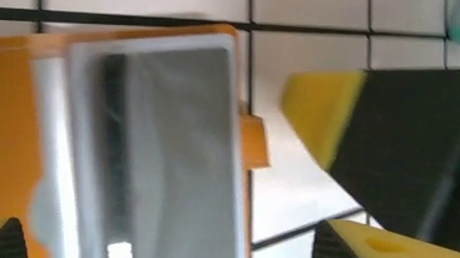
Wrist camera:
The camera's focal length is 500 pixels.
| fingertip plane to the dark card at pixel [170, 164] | 0.08 meters |
